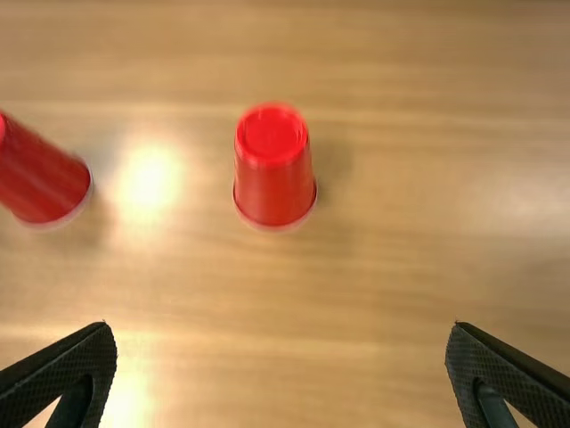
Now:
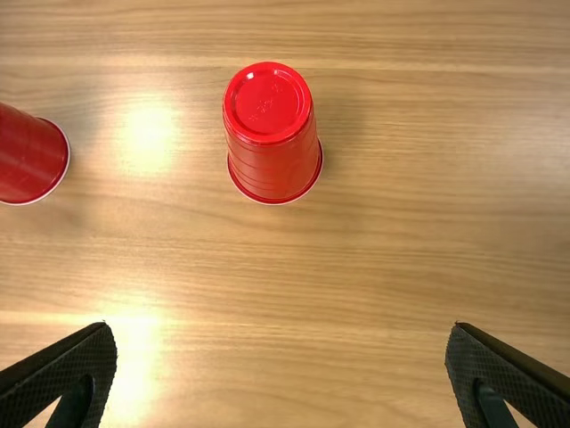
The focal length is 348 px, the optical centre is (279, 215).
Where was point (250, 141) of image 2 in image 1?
[257, 162]
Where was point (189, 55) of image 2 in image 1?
[202, 105]
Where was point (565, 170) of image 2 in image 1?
[529, 203]
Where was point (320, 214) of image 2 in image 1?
[315, 239]
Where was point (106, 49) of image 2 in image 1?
[131, 99]
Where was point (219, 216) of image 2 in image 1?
[224, 239]
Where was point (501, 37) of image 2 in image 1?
[465, 96]
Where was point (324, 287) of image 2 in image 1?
[319, 305]
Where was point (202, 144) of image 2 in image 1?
[211, 177]
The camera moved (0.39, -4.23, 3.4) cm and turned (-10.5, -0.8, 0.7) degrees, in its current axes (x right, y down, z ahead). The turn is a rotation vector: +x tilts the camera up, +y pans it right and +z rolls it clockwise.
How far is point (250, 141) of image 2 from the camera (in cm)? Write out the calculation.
Same point in image 1: (257, 162)
Lens distortion: small
With the camera's turn undone = (257, 162) rotated by (10.5, 0.8, -0.7) degrees = (260, 94)
Shift in y = 94 - 141 = -47 px
Pixels from centre = 94 - 215 = -121 px
Depth = (focal length · move down - pixels from centre · move ahead) / shift = (348 · (-4.23) - (-121) · 3.4) / (-47) = (-1472.04 - (-411.4)) / (-47) = -1060.64 / (-47) = 22.6 cm
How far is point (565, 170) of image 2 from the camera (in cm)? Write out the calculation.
Same point in image 1: (529, 203)
Lens distortion: small
With the camera's turn undone = (529, 203) rotated by (10.5, 0.8, -0.7) degrees = (542, 134)
Shift in y = 134 - 170 = -36 px
Pixels from centre = 134 - 215 = -81 px
Depth = (focal length · move down - pixels from centre · move ahead) / shift = (348 · (-4.23) - (-81) · 3.4) / (-36) = (-1472.04 - (-275.4)) / (-36) = -1196.64 / (-36) = 33.2 cm
